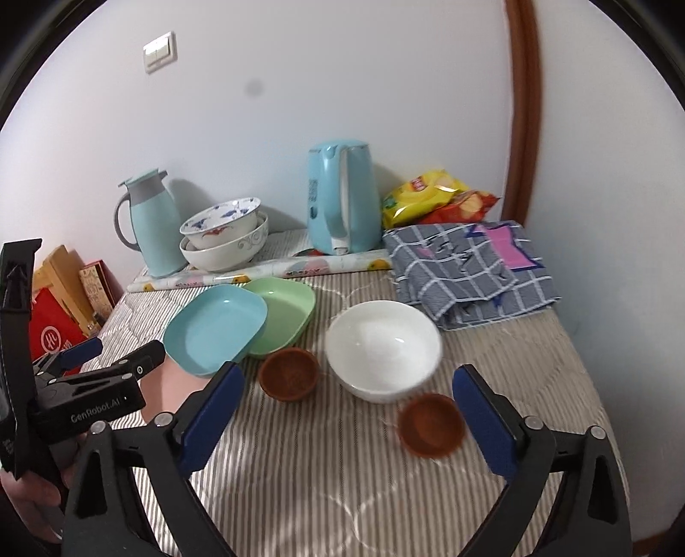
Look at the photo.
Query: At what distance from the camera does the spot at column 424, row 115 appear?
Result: About 16.9 inches.
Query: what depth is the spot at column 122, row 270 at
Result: About 24.0 inches.
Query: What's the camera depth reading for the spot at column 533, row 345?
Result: About 11.2 inches.
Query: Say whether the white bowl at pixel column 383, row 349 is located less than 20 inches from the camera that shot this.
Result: Yes.
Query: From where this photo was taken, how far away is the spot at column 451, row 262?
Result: About 14.2 inches.
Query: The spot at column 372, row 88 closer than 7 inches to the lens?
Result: No.
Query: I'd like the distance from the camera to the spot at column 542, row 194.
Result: About 16.8 inches.
